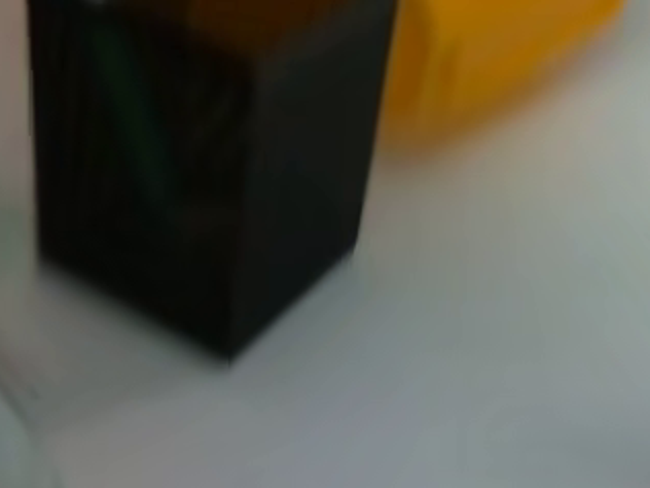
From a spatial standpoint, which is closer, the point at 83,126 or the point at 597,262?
the point at 83,126

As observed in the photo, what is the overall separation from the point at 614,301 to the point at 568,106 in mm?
131

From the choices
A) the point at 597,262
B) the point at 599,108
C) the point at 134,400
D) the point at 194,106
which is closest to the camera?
the point at 194,106

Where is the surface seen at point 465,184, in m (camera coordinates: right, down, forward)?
(0.053, -0.022, 0.466)

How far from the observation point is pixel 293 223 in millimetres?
350

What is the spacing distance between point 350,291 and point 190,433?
0.081 meters

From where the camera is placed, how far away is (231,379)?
36.8cm

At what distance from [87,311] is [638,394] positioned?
170mm

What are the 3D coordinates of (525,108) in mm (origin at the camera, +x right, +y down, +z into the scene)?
(84, -57, 520)

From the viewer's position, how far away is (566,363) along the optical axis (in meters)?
0.393

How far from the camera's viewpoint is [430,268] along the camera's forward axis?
1.387ft

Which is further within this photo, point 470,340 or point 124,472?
point 470,340

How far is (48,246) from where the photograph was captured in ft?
1.256

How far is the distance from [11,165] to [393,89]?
13.4 cm

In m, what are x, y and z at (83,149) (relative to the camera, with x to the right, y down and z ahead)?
(-0.064, -0.025, 0.339)

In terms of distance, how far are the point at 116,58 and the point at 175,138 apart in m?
0.025

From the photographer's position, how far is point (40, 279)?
39.3 centimetres

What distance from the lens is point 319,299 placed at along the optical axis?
1.316 feet

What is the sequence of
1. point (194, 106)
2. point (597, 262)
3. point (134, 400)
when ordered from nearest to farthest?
point (194, 106)
point (134, 400)
point (597, 262)

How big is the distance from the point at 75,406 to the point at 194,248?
2.26 inches

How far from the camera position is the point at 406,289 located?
0.412 metres

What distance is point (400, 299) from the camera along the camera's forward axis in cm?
40.7
